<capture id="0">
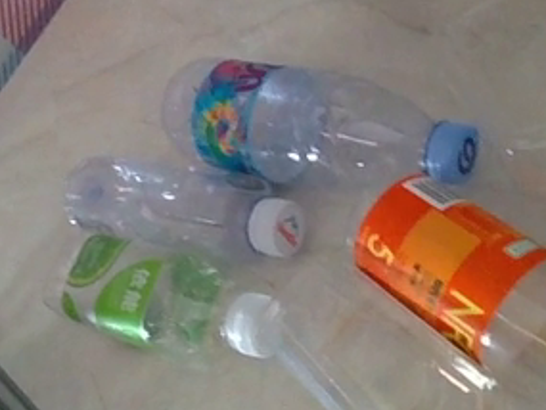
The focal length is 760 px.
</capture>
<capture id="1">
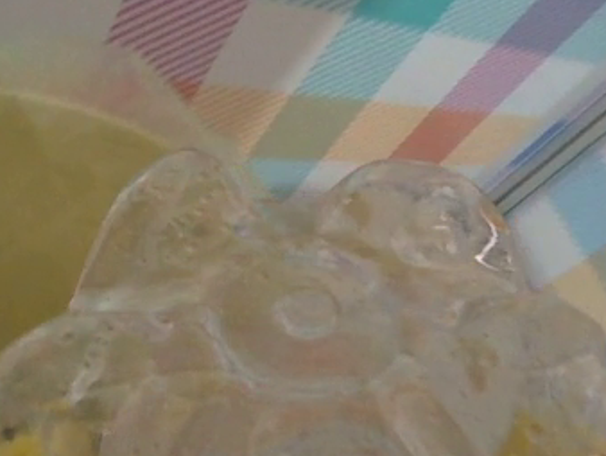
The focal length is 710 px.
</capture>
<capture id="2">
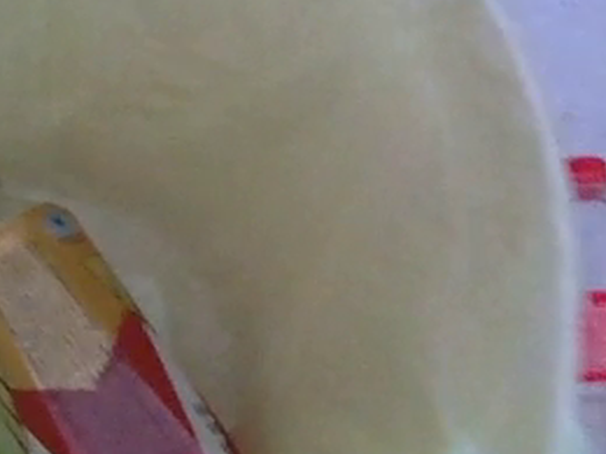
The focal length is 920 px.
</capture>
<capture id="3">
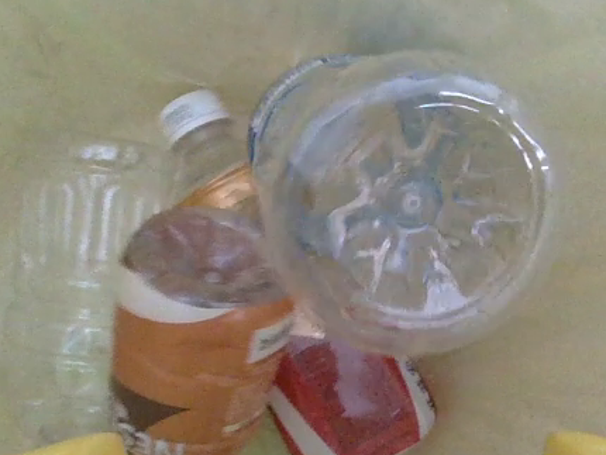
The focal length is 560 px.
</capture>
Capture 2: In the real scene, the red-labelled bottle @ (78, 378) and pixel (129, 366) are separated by 2 centimetres, point to point.
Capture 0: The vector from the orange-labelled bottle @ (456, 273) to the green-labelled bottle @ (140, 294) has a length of 18 centimetres.
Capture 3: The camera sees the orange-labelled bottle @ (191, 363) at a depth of 17 centimetres.
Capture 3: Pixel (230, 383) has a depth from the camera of 18 centimetres.
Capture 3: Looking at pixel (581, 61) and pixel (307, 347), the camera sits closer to pixel (581, 61).
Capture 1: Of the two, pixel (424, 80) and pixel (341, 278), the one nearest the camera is pixel (341, 278).
